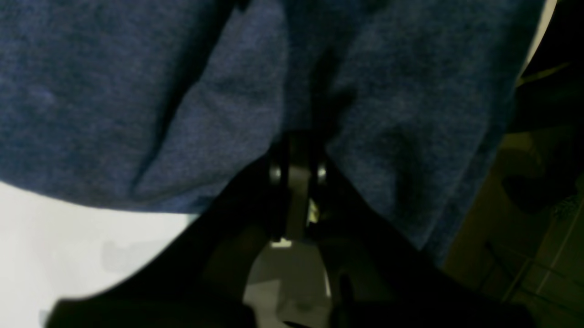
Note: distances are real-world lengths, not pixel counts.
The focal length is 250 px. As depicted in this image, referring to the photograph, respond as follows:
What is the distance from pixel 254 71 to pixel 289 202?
0.052 metres

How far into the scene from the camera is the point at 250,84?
9.7 cm

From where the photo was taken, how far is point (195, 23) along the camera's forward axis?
3.36 inches

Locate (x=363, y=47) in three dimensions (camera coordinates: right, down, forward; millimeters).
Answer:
(28, -50, 104)

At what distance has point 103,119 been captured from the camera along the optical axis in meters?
0.083

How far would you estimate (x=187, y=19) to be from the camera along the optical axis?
85mm

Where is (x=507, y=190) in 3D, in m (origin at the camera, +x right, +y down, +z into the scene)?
(1.086, 0.124, 1.269)

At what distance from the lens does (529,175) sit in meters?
1.319

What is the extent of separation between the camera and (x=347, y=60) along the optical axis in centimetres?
10.5

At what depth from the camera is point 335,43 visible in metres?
0.104

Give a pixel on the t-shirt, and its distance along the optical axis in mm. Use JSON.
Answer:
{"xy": [137, 91], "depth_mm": 84}

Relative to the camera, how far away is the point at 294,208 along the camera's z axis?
0.097m
